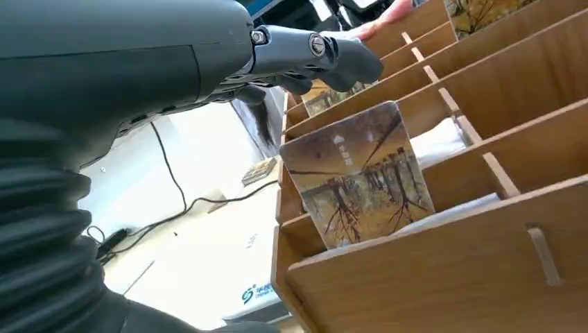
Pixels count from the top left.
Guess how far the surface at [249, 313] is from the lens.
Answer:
The photo places the surface at [249, 313] at a depth of 0.195 meters.
